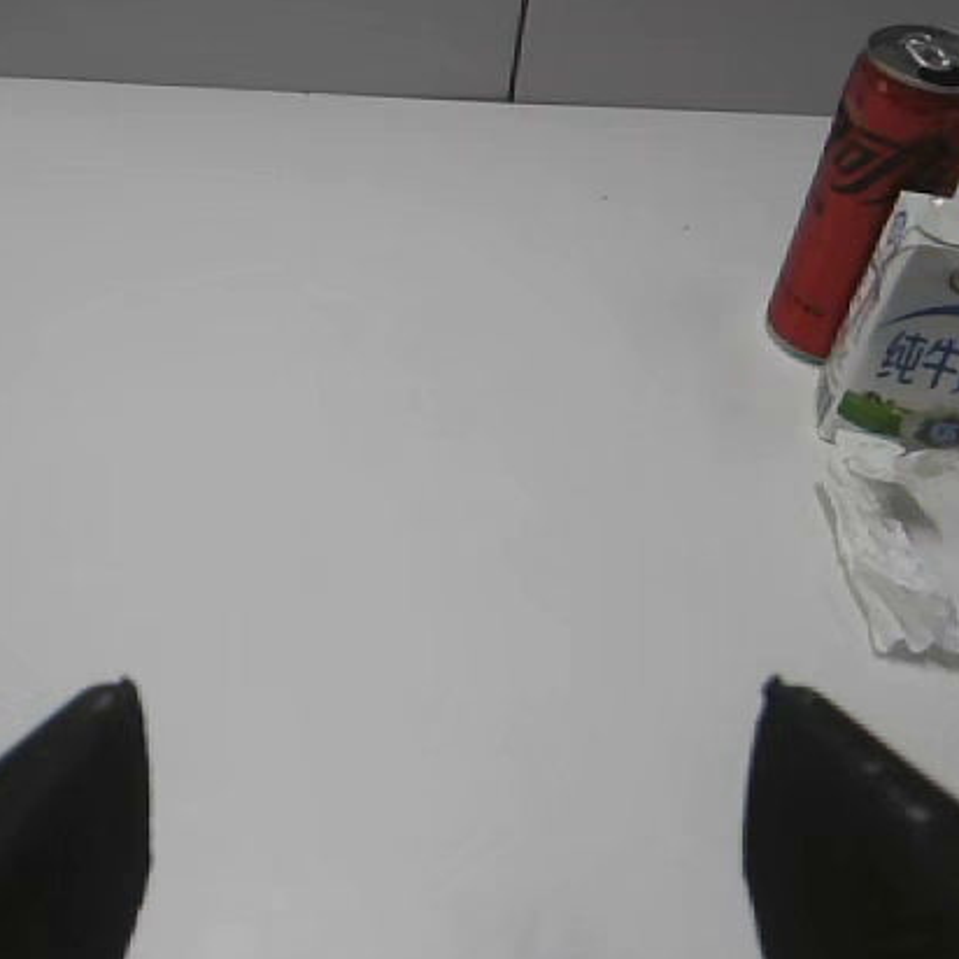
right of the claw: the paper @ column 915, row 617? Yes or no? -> yes
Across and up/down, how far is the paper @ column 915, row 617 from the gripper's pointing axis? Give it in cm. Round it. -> It's 18 cm to the right and 13 cm down.
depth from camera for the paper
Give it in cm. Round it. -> Somewhere near 42 cm.
